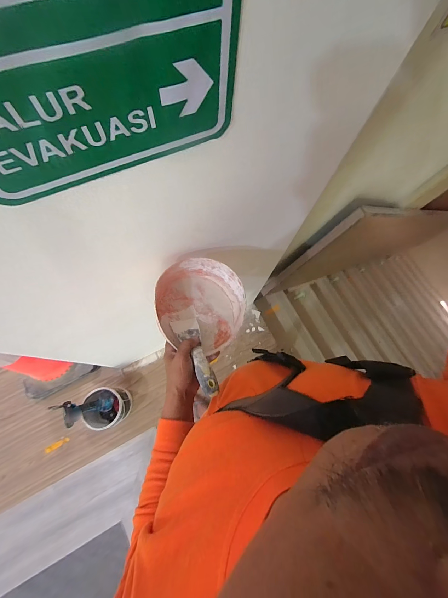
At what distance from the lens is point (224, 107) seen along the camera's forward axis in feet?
0.99

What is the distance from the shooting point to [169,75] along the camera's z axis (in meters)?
0.24

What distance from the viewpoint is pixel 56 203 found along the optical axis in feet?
2.82

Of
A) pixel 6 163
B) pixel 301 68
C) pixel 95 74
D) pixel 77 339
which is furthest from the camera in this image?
pixel 77 339

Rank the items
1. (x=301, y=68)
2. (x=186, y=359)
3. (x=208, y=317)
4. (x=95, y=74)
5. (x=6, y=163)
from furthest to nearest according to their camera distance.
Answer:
(x=208, y=317)
(x=186, y=359)
(x=301, y=68)
(x=6, y=163)
(x=95, y=74)

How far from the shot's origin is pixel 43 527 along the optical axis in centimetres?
119.2

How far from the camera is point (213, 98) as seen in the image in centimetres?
28.5

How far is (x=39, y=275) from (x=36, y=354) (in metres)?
0.28

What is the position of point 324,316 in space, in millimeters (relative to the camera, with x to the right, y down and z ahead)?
(741, 129, 1873)

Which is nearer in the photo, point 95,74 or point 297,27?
point 95,74

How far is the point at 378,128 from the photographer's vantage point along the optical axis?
604 millimetres

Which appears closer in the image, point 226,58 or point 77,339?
point 226,58

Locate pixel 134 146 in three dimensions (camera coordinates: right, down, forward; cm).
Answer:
(-10.3, -17.6, 29.3)

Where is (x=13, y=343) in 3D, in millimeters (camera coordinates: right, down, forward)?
(-670, 143, 808)

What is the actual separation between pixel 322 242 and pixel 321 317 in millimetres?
985

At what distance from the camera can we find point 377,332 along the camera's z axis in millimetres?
2272

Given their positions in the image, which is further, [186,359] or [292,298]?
[292,298]

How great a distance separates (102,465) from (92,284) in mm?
897

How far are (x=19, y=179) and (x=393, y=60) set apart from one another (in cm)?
50.5

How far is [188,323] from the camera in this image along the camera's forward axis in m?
0.56

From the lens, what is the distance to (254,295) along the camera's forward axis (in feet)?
4.86

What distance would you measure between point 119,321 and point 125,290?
160 millimetres

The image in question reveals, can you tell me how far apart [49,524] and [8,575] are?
233mm
